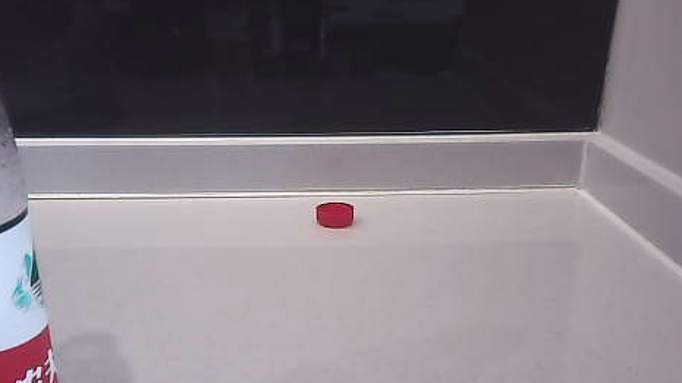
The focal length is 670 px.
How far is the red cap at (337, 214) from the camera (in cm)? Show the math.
True size ≈ 3.3 cm
Edge pixels: (316, 214), (354, 214)
Size in the image = 354 - 316 = 38 px
Depth = focal length × true size / size in the image = 670 × 3.3 / 38 = 58.2 cm
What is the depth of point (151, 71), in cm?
62.1
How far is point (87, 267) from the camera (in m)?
0.50
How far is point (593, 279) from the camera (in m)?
0.47
